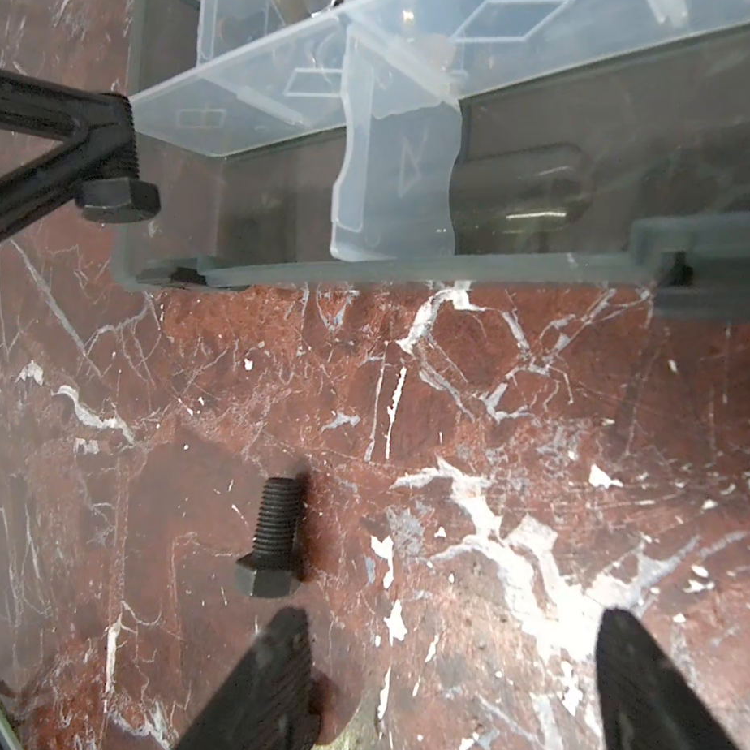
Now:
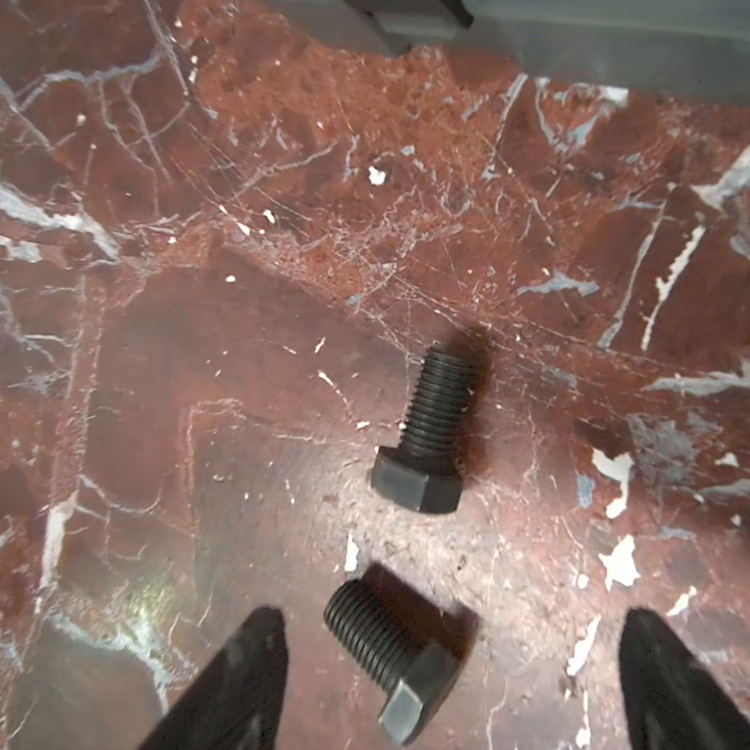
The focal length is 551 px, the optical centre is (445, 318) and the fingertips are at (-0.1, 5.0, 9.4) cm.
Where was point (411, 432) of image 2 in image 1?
[256, 540]
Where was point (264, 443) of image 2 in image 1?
[209, 562]
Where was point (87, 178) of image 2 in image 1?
[117, 392]
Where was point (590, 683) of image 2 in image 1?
[391, 724]
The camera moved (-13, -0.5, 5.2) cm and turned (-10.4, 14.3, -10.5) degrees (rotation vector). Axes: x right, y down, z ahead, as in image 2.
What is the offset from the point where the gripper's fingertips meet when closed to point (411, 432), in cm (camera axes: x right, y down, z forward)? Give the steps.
Match in image 1: (256, 540)
Lens distortion: small
Without the rotation = (256, 540) rotated by (10.4, -14.3, 10.5) degrees = (67, 399)
Disparity in x = 67 − 411 = -344 px
Pixels from centre = 67 − 445 = -378 px
Depth = (focal length × move right − pixels from centre × move ahead) / disparity = (551 × (-13) − (-378) × 5.2) / (-344) = (-7163 − (-1965.6)) / (-344) = -5197.4 / (-344) = 15.1 cm
Right of the camera ≈ -0.9 cm
Down from the camera ≈ 2.9 cm
From the fingertips = (right, down, depth) − fingertips = (-0.9, 2.9, 15.1) − (-0.1, 5.0, 9.4) = (-0.8, -2.1, 5.7) cm
Would the fingertips close on that exact spot? no
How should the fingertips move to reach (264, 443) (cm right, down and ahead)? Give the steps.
Match in image 1: (209, 562)
Lens distortion: small
Without the rotation = (209, 562) rotated by (10.4, -14.3, 10.5) degrees = (6, 415)
Disparity in x = 6 − 264 = -258 px
Pixels from centre = 6 − 445 = -439 px
Depth = (focal length × move right − pixels from centre × move ahead) / disparity = (551 × (-13) − (-439) × 5.2) / (-258) = (-7163 − (-2282.8)) / (-258) = -4880.2 / (-258) = 18.9 cm
Right of the camera ≈ -6.2 cm
Down from the camera ≈ 4.0 cm
From the fingertips = (right, down, depth) − fingertips = (-6.2, 4.0, 18.9) − (-0.1, 5.0, 9.4) = (-6.1, -1.0, 9.5) cm
Would the fingertips close on that exact spot? no
